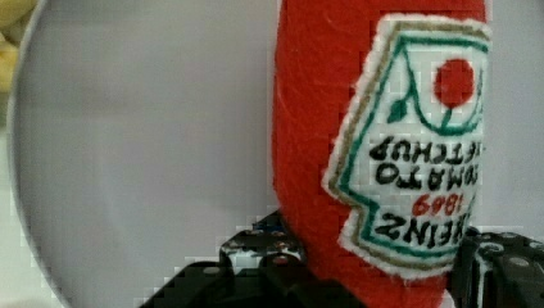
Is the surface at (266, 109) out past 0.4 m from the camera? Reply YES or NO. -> NO
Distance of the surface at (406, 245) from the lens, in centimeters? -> 12.8 cm
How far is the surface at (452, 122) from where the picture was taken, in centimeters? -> 11.6 cm
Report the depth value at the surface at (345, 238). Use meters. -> 0.127 m
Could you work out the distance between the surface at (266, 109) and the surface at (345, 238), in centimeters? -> 7.9 cm
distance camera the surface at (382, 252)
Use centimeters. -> 12.9 cm
